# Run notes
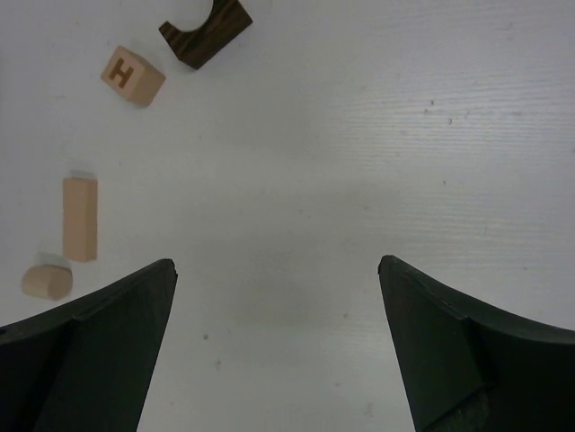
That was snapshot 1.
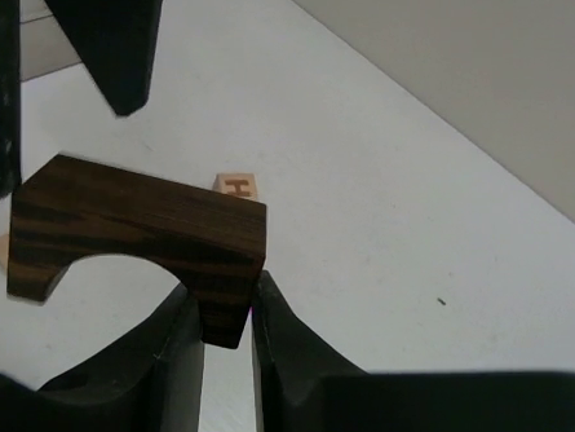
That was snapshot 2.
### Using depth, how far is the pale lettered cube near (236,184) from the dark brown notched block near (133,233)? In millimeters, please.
Approximately 276 millimeters.

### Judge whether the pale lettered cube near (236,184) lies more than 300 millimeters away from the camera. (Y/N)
Y.

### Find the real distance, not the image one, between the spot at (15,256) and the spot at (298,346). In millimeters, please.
Approximately 72 millimeters.

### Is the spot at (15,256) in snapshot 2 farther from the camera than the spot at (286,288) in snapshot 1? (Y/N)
N.

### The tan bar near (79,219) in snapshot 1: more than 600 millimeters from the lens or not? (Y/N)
N.

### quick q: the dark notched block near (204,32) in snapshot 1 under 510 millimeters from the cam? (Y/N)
Y.

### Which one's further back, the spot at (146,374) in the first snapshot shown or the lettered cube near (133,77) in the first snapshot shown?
The lettered cube near (133,77) in the first snapshot shown.

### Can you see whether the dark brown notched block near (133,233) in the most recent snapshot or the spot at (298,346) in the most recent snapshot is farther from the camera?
The dark brown notched block near (133,233) in the most recent snapshot.

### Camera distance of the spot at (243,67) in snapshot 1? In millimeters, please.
Approximately 281 millimeters.

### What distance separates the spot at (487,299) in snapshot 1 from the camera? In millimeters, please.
Approximately 269 millimeters.

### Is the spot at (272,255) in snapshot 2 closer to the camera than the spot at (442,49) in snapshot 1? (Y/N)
N.

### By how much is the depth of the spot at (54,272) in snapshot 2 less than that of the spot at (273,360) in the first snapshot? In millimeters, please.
194 millimeters.

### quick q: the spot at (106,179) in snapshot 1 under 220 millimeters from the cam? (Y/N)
N.

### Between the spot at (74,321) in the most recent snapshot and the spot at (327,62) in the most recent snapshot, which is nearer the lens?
The spot at (74,321) in the most recent snapshot.

